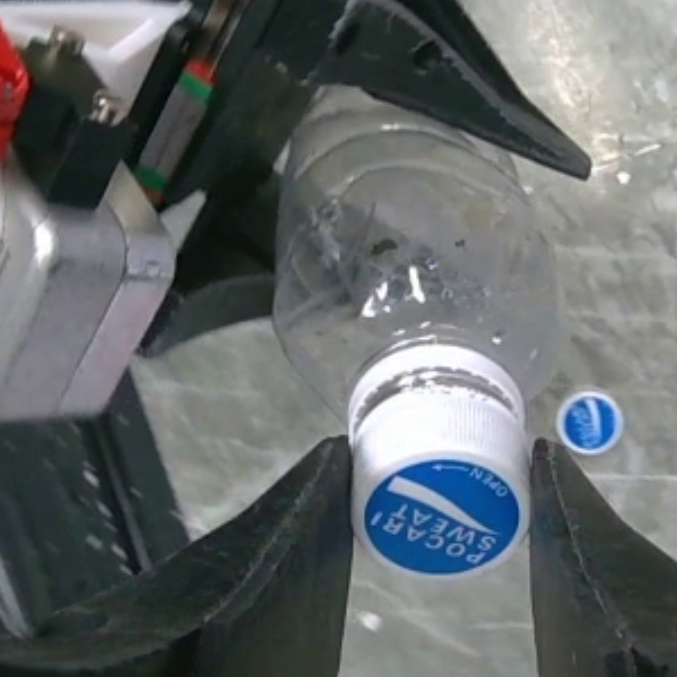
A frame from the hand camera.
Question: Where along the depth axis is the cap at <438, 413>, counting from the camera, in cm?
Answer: In this image, the depth of the cap at <438, 413> is roughly 14 centimeters.

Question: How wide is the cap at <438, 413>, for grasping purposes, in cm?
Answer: Side to side, the width of the cap at <438, 413> is about 3 centimeters.

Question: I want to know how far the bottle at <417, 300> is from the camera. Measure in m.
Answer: In this image, the depth of the bottle at <417, 300> is roughly 0.17 meters.

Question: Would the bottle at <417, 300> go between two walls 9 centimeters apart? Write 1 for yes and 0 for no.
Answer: 1

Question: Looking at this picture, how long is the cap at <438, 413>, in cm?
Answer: The real-world length of the cap at <438, 413> comes to approximately 4 centimeters.

